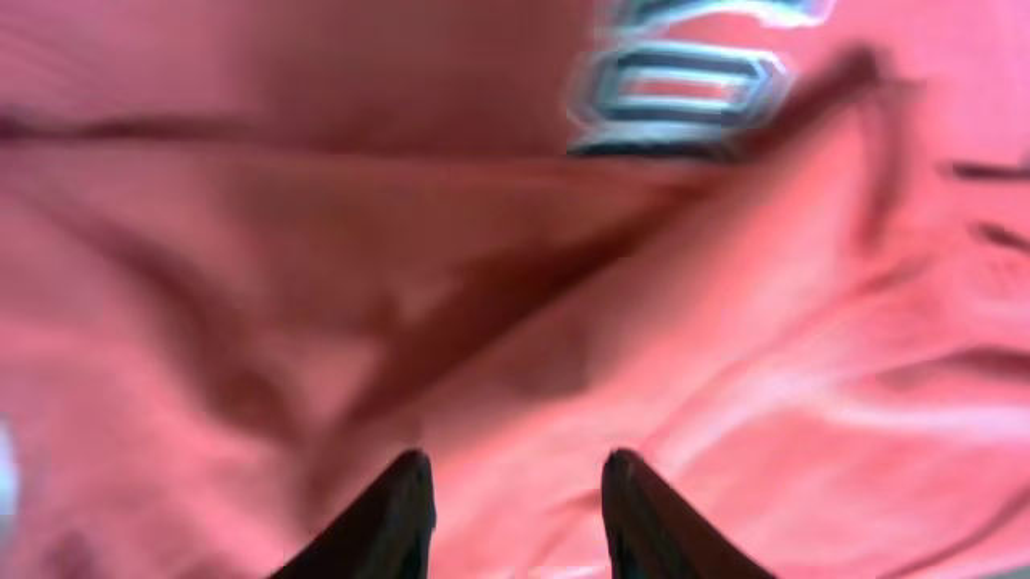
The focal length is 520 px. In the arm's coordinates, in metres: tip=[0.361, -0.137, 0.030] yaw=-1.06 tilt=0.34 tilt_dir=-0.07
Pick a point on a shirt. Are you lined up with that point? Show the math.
Shirt: pixel (531, 306)
Spot straight below the gripper: (489, 402)
Gap right in the image ≈ 0.012 m
Gap up in the image ≈ 0.023 m
Image right, in the arm's axes = (cos(yaw), sin(yaw)) = (cos(-1.06), sin(-1.06)) = (0.489, -0.872)
Image up, in the arm's axes = (-sin(yaw), cos(yaw)) = (0.872, 0.489)
Move = gap right × image right + gap up × image up = 0.012 × (0.489, -0.872) + 0.023 × (0.872, 0.489) = (0.026, 0.001) m
Target = tip + move = (0.361, -0.137) + (0.026, 0.001) = (0.387, -0.136) m
Length of the move = √(0.026² + 0.001²) = 0.026 m
Lined up (within 0.02 m)? 0.026 ≥ 0.02, so no
